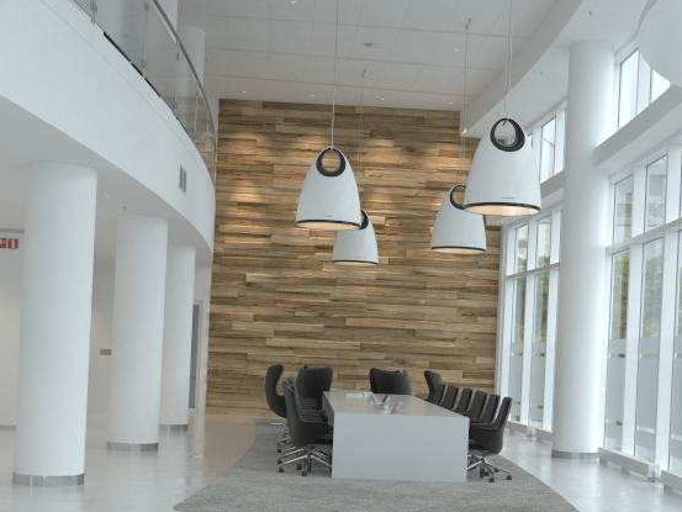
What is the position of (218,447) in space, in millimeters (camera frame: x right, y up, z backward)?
(-1722, -2695, -15318)

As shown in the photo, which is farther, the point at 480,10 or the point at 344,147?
the point at 344,147

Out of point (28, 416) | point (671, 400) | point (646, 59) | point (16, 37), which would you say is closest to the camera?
point (646, 59)

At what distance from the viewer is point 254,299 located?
76.8ft

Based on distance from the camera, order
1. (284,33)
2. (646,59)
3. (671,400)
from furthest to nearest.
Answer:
(284,33), (671,400), (646,59)

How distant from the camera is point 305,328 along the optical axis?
23.3 meters

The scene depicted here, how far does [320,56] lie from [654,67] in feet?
45.8

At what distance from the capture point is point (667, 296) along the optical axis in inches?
536

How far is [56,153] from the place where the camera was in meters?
10.2

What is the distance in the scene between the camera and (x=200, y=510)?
9.15 meters

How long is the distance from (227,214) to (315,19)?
21.9ft

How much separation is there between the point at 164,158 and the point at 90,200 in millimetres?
2279

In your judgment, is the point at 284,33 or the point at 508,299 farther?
the point at 508,299

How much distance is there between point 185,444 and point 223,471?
3388mm

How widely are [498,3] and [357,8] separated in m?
2.18

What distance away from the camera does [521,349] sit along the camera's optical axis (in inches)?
874

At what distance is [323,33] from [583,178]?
17.3 ft

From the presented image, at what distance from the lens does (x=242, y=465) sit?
12.8m

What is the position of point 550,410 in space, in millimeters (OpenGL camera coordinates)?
(3847, -2822, -19777)

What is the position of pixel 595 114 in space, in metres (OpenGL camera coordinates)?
(3.73, 2.07, -16.17)

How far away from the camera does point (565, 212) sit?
16.3 metres

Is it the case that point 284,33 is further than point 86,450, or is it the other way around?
point 284,33

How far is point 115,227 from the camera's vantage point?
16.4m
